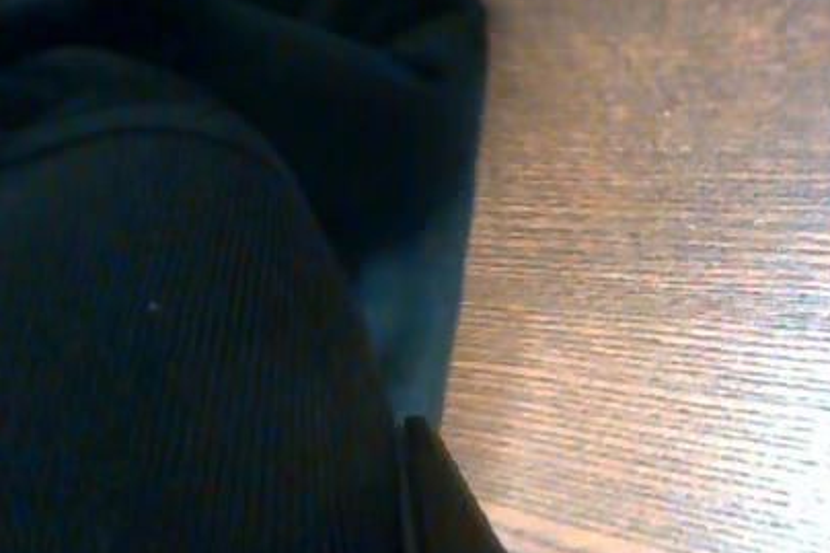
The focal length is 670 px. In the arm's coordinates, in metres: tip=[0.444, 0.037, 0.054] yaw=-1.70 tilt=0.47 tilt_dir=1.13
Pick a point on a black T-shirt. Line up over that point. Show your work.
Black T-shirt: at (202, 358)
Where the gripper would land: (508, 291)
Error right in the picture ≈ -0.014 m
Error up in the picture ≈ 0.021 m (measured parallel to the ground, though from here the point appears below the landing spot)
Picture right, in the arm's axes = (cos(yaw), sin(yaw)) = (cos(-1.70), sin(-1.70)) = (-0.129, -0.992)
Picture up, in the arm's axes = (-sin(yaw), cos(yaw)) = (0.992, -0.129)
Move = error right * picture right + error up * picture up = -0.014 * (-0.129, -0.992) + 0.021 * (0.992, -0.129) = (0.023, 0.011) m
Target = tip + move = (0.444, 0.037) + (0.023, 0.011) = (0.467, 0.048) m
Distance to move = sqrt(0.023^2 + 0.011^2) = 0.025 m
Already lined up (within 0.02 m)? 0.025 >= 0.02, so no
